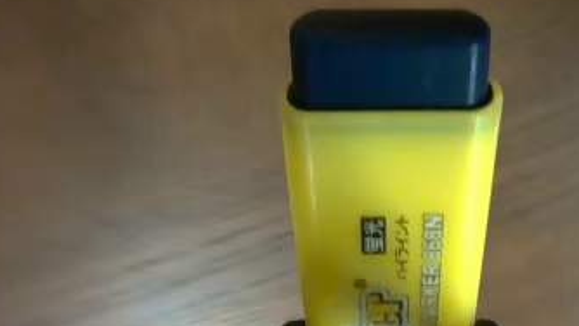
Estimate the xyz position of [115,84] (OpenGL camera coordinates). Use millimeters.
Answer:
(-50, 23, -177)

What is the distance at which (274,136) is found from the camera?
17.6 centimetres

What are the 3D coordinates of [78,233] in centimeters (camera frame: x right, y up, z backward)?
(-6.8, -2.3, -20.2)

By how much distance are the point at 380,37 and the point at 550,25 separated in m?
0.111

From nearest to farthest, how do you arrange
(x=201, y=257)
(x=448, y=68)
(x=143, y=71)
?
1. (x=448, y=68)
2. (x=143, y=71)
3. (x=201, y=257)

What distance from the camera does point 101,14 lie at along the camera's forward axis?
168 mm

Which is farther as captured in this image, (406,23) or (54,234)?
(54,234)

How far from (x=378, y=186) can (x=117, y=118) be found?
0.131 m

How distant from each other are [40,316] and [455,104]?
0.659 feet

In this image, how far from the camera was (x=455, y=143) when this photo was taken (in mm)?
62

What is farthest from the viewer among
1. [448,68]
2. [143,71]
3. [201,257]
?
[201,257]

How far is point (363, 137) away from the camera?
64mm

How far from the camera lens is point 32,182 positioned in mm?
196

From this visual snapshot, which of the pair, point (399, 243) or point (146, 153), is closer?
point (399, 243)

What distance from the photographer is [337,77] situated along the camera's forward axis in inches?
2.45

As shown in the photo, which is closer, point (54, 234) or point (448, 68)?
point (448, 68)

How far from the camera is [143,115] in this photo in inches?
7.08

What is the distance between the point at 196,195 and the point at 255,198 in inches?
0.74

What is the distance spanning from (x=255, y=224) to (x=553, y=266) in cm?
10.2

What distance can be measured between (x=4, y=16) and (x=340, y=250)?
0.465ft

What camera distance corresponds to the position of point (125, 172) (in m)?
0.189

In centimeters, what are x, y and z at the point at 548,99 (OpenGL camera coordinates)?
(7.7, 1.9, -15.7)

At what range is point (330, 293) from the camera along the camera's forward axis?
0.076 metres
